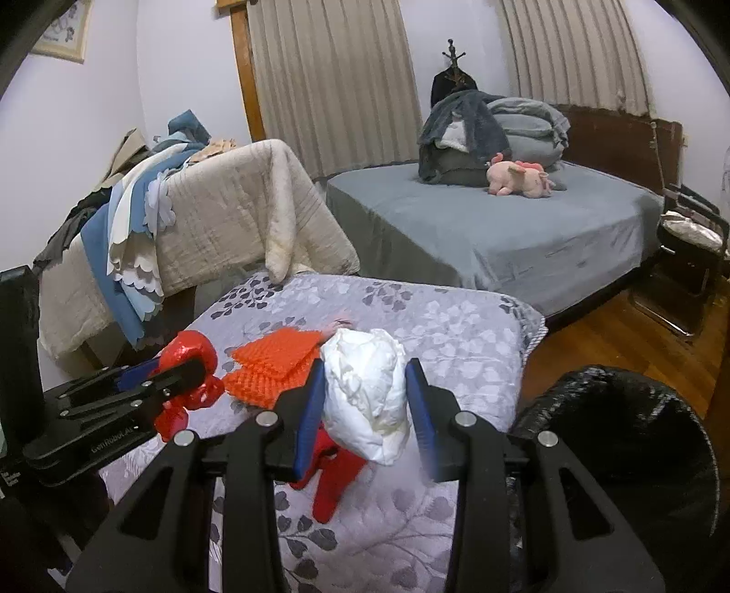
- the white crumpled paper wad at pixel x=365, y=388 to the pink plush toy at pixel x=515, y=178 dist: 121.1 cm
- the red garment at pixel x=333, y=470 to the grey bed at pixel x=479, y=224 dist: 75.4 cm
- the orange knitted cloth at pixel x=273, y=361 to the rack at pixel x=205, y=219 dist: 43.4 cm
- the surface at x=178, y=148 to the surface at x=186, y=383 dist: 78.7 cm
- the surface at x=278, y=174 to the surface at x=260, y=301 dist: 26.7 cm
